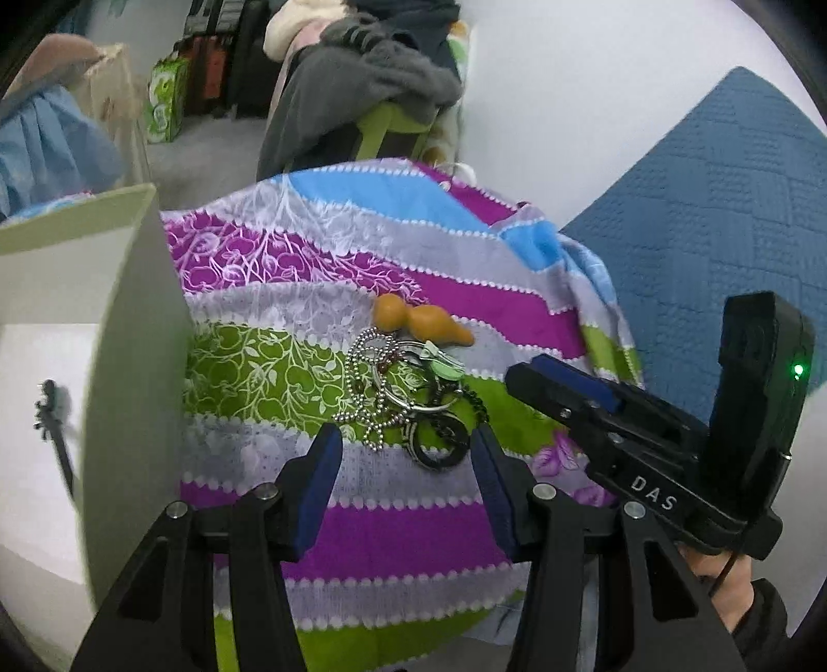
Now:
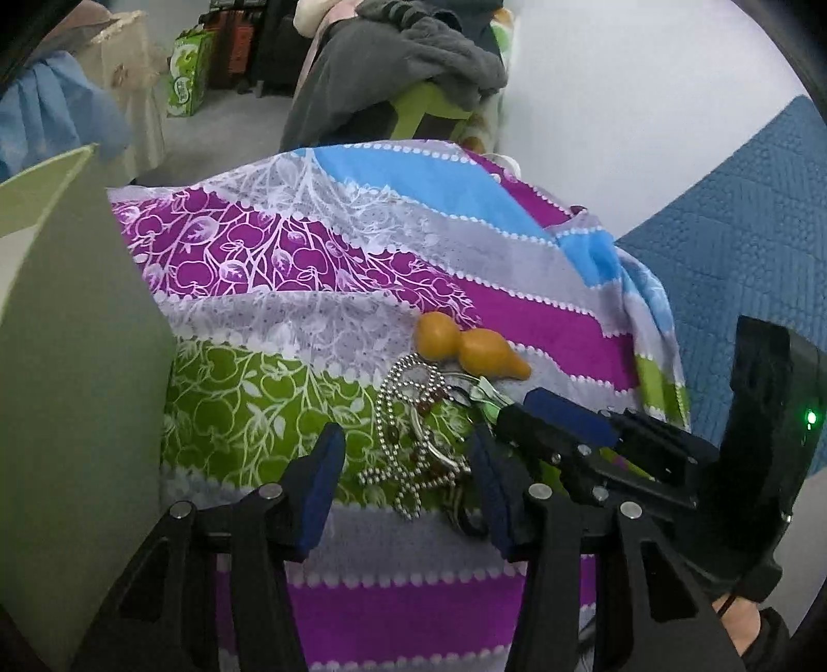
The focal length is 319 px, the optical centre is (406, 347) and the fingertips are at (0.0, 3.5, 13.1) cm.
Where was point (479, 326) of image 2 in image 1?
[426, 304]
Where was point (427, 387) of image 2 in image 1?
[384, 351]
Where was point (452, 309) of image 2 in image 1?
[403, 292]
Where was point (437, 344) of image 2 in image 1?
[389, 316]
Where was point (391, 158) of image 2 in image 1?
[352, 178]
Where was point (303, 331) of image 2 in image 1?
[287, 311]
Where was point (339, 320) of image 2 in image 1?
[314, 303]
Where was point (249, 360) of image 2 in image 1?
[249, 332]
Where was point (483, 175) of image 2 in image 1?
[431, 185]
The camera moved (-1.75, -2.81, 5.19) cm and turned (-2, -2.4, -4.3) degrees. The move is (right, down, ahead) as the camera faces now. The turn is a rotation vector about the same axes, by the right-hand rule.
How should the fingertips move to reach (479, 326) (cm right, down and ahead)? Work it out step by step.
Same point in image 1: (426, 304)
Lens distortion: small
With the camera's turn undone = (426, 304) rotated by (2, 2.4, 4.3) degrees = (443, 295)
Disparity in x = 443 - 479 = -36 px
Pixels from centre = 443 - 406 = 37 px
Depth = (focal length * move right - pixels from centre * move ahead) / disparity = (319 * (-1.75) - 37 * 5.19) / (-36) = (-558.25 - 192.03) / (-36) = -750.28 / (-36) = 20.8 cm
Right of the camera = (x - centre x) * depth / focal length = (479 - 406) * 20.8 / 319 = 4.8 cm
Down from the camera = (y - centre y) * depth / focal length = (326 - 347) * 20.8 / 319 = -1.4 cm
Offset = (right, down, depth) - fingertips = (4.8, -1.4, 20.8) - (0.0, 3.5, 13.1) = (4.8, -4.9, 7.7) cm
Between the fingers? no
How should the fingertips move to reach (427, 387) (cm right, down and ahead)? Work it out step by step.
Same point in image 1: (384, 351)
Lens distortion: small
With the camera's turn undone = (384, 351) rotated by (2, 2.4, 4.3) degrees = (398, 339)
Disparity in y = 339 - 387 = -48 px
Pixels from centre = 339 - 347 = -8 px
Depth = (focal length * move down - pixels from centre * move ahead) / disparity = (319 * (-2.81) - (-8) * 5.19) / (-48) = (-896.39 - (-41.52)) / (-48) = -854.87 / (-48) = 17.8 cm
Right of the camera = (x - centre x) * depth / focal length = (427 - 406) * 17.8 / 319 = 1.2 cm
Down from the camera = (y - centre y) * depth / focal length = (387 - 347) * 17.8 / 319 = 2.2 cm
Offset = (right, down, depth) - fingertips = (1.2, 2.2, 17.8) - (0.0, 3.5, 13.1) = (1.2, -1.3, 4.7) cm
Between the fingers? no
